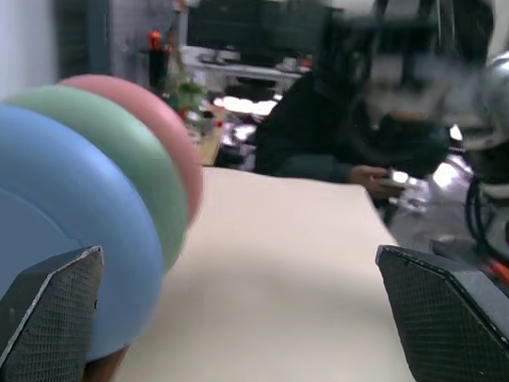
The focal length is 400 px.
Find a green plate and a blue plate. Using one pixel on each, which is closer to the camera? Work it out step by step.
Green plate: at (124, 144), depth ≈ 27.0 cm
Blue plate: at (14, 213), depth ≈ 21.6 cm
Comparison: 21.6 < 27.0
Closer to the camera: blue plate
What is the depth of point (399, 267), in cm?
9.0
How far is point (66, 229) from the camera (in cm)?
21.4
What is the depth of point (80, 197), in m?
0.206
